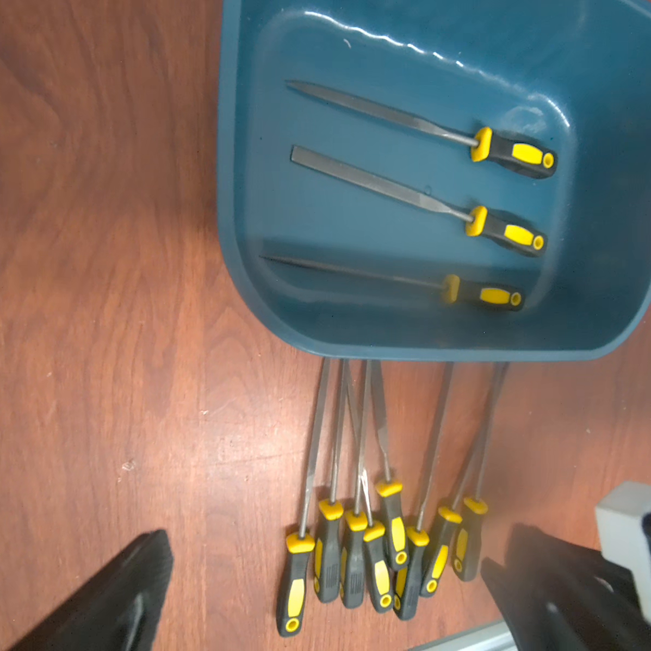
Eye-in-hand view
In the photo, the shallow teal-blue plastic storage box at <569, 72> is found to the right of the gripper.
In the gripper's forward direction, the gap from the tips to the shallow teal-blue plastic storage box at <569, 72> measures 20 cm.
